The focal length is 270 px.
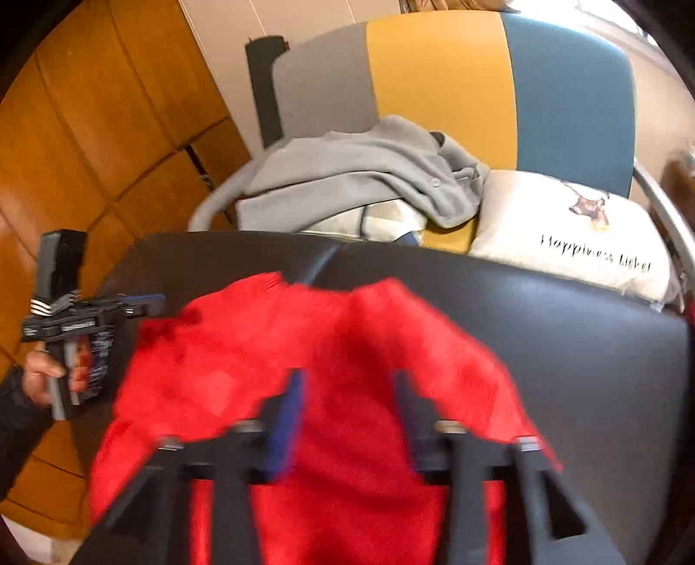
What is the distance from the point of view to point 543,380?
163 millimetres

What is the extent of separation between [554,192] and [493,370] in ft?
1.500

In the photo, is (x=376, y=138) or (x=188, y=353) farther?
(x=376, y=138)

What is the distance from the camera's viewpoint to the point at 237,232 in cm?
43.1

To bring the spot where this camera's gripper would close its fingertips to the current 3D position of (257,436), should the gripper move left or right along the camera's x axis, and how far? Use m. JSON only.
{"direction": "left", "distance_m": 0.028}

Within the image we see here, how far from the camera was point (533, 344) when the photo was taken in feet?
0.598

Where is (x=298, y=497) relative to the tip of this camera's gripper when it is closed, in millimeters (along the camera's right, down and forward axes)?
(-33, 91, 10)

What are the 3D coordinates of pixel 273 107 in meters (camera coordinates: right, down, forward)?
(-0.270, -0.726, 0.770)

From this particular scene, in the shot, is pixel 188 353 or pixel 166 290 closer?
pixel 188 353

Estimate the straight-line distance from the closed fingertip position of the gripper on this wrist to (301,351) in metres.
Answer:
0.103

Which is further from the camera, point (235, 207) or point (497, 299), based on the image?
point (235, 207)

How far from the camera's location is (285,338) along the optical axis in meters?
0.236

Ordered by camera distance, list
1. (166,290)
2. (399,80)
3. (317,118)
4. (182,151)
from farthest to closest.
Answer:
(182,151)
(317,118)
(399,80)
(166,290)

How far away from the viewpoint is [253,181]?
2.251ft

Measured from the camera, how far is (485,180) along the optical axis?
0.510m

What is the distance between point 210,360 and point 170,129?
3.862 ft

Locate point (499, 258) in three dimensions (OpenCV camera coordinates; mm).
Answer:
(262, -77, 400)

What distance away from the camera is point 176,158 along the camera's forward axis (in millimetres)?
862

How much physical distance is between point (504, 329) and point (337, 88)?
30.75 inches

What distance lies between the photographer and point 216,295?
28.9 centimetres

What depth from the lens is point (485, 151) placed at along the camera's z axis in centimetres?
53.0

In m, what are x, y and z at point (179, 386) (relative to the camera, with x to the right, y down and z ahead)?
(-0.163, 0.081, 0.214)

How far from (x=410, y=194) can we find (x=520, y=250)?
244mm

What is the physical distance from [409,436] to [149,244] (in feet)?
2.643

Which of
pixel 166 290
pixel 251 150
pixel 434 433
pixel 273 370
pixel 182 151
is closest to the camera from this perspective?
pixel 434 433

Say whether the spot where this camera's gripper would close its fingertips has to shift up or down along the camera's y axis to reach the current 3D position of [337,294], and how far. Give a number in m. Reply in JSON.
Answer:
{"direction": "up", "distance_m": 0.045}

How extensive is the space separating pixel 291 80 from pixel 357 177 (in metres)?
0.512
